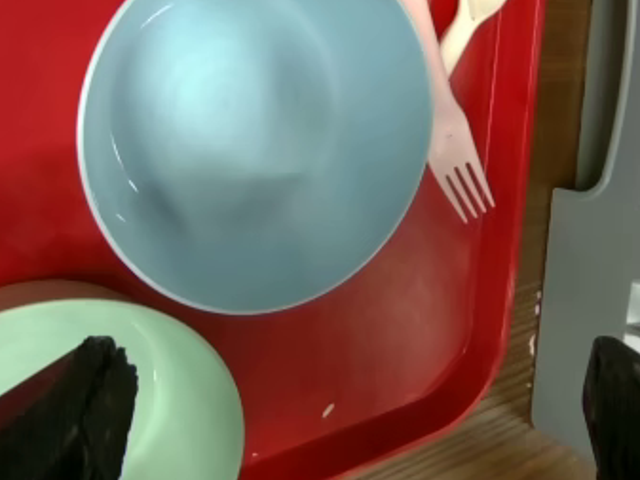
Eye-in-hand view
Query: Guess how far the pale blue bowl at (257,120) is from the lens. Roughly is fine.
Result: About 24 centimeters
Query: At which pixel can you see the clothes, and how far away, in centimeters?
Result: Not in view
